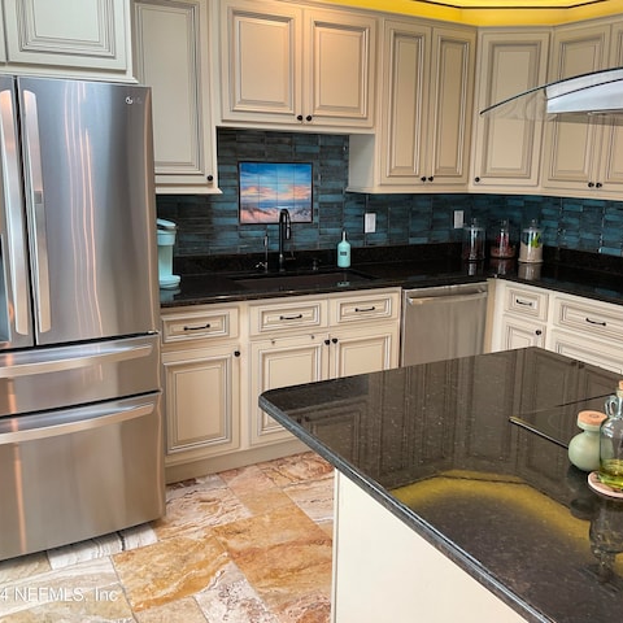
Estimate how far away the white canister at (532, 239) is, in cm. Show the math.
Edges: (532, 219), (530, 264)
True span ≈ 28.1 cm
Span in pixels = √((532 - 530)² + (264 - 219)²) = 45 px
Focal length ≈ 700 px
Depth = focal length × true span / span in pixels = 700 × 28.1 / 45 = 437.1 cm
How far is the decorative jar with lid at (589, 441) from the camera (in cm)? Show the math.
Edges: (590, 409), (580, 470)
True span ≈ 12.7 cm
Span in pixels = √((590 - 580)² + (470 - 409)²) = 62 px
Depth = focal length × true span / span in pixels = 700 × 12.7 / 62 = 143.4 cm
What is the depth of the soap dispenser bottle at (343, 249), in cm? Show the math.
Edges: (344, 229), (343, 268)
True span ≈ 22.8 cm
Span in pixels = √((344 - 343)² + (268 - 229)²) = 39 px
Depth = focal length × true span / span in pixels = 700 × 22.8 / 39 = 409.2 cm
